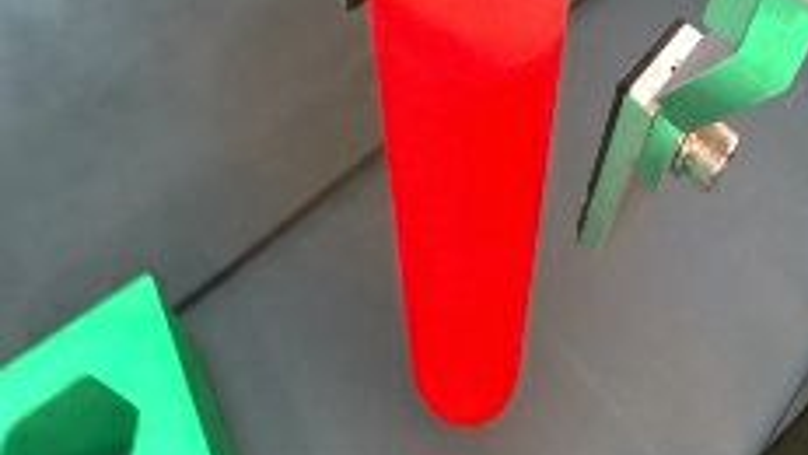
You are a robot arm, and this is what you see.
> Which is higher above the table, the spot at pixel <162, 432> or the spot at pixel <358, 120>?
spot at pixel <162, 432>
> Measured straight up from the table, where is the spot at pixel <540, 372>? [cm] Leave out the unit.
0.0
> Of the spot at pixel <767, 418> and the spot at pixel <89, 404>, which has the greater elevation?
spot at pixel <89, 404>
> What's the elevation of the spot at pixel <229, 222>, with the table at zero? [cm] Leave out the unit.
1.9
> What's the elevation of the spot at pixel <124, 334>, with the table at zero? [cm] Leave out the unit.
5.0
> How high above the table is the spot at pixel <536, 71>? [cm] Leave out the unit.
15.0
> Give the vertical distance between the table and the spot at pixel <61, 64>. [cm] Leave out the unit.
8.1
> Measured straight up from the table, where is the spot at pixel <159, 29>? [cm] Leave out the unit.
7.6
